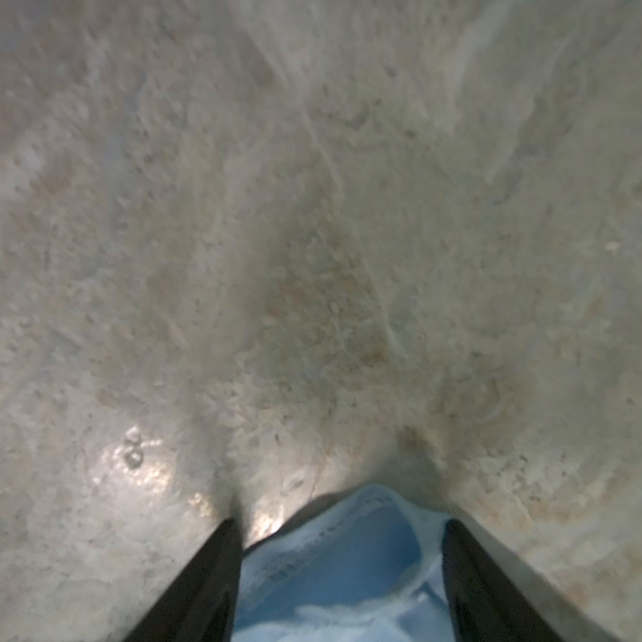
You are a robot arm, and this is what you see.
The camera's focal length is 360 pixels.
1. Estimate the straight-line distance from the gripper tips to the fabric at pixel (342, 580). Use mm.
11
